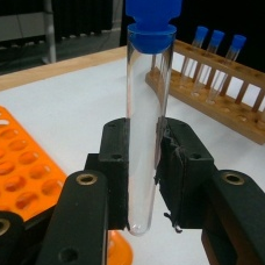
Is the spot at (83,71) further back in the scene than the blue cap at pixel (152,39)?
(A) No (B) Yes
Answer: B
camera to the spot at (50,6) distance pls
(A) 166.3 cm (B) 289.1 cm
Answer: A
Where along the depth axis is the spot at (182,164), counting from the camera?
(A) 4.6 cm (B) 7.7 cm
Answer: B
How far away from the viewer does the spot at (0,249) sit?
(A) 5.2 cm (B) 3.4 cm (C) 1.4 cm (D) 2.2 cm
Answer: A
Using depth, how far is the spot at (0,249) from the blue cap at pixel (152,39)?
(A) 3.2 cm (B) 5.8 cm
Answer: B
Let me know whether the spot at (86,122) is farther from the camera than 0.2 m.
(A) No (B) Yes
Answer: B
